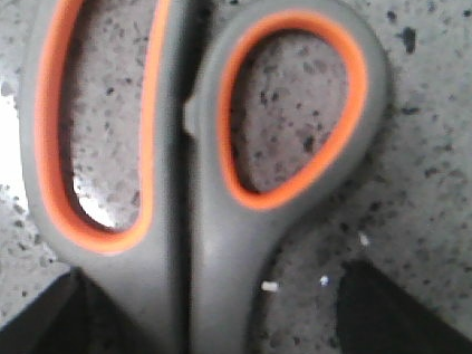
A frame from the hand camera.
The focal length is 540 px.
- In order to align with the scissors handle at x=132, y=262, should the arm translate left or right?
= left
